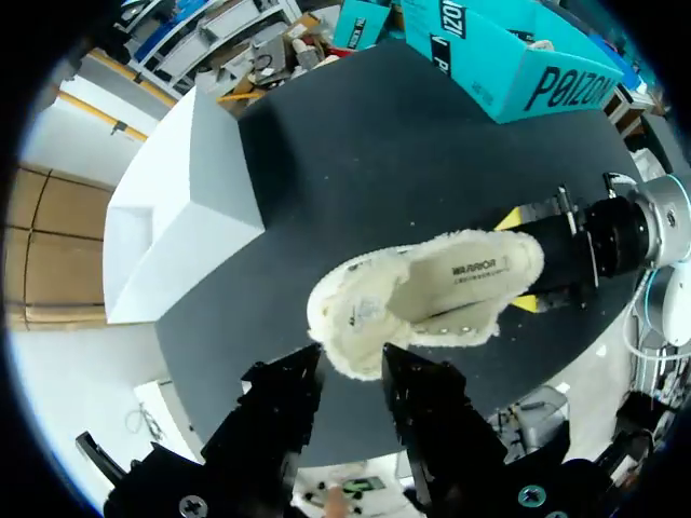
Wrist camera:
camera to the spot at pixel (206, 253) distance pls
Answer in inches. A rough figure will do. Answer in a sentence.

The camera is separated from the spot at pixel (206, 253) by 11 in.

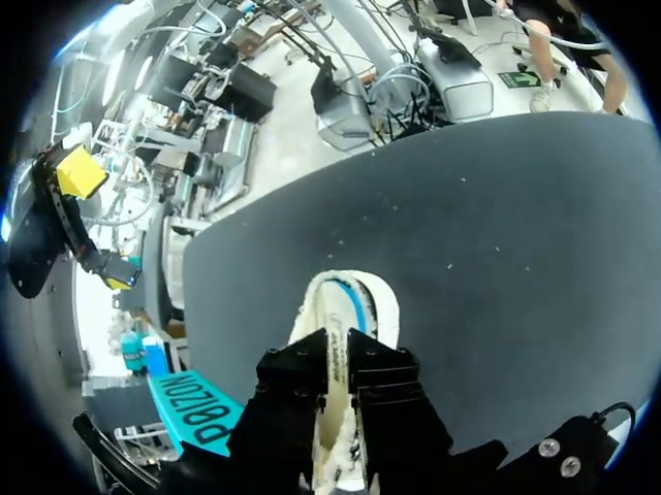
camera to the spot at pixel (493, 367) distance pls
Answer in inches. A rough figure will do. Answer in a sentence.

The camera is separated from the spot at pixel (493, 367) by 5 in.

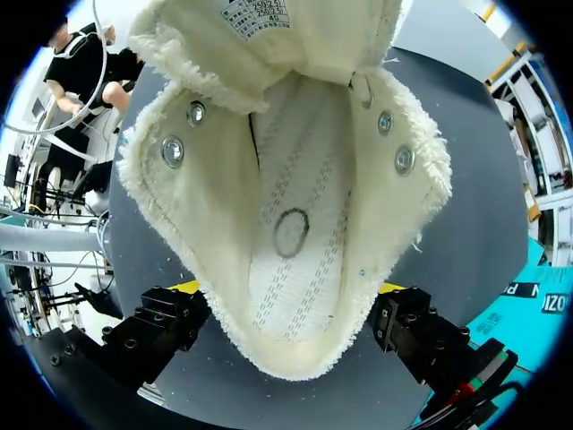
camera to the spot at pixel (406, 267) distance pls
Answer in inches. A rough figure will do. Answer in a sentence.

The camera is separated from the spot at pixel (406, 267) by 5 in.

